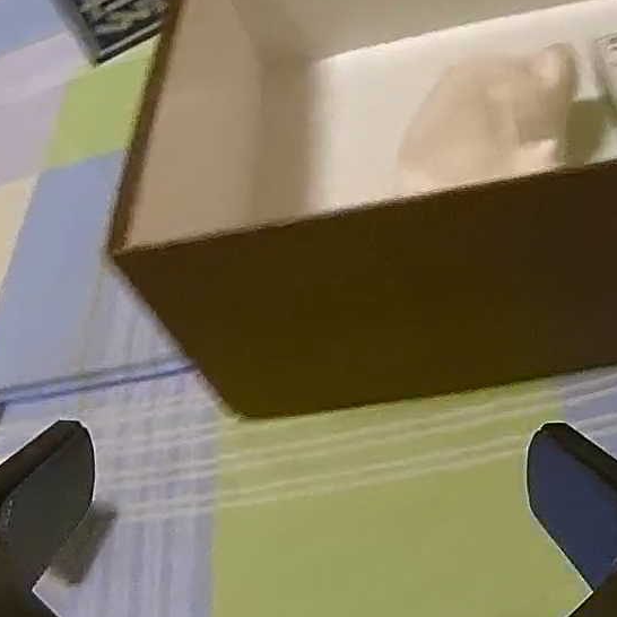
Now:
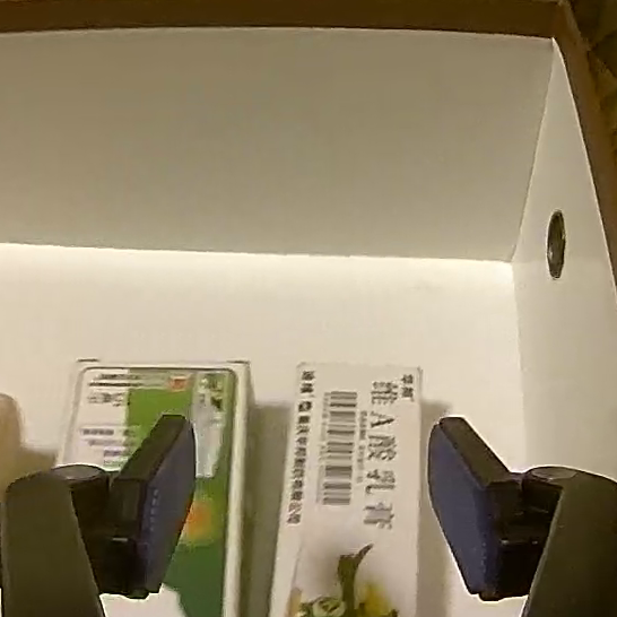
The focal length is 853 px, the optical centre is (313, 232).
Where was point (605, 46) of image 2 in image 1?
out of view
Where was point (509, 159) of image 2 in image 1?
out of view
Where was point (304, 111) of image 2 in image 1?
out of view
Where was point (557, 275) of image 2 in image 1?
out of view
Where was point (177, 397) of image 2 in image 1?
out of view
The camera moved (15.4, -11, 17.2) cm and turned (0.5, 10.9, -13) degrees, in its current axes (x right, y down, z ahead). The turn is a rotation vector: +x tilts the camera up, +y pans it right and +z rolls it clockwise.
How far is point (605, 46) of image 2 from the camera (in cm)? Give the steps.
In image 1: out of view, so can't triangulate
Depth by eye ≈ 46.0 cm
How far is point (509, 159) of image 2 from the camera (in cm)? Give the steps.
In image 1: out of view, so can't triangulate
Depth by eye ≈ 27.9 cm
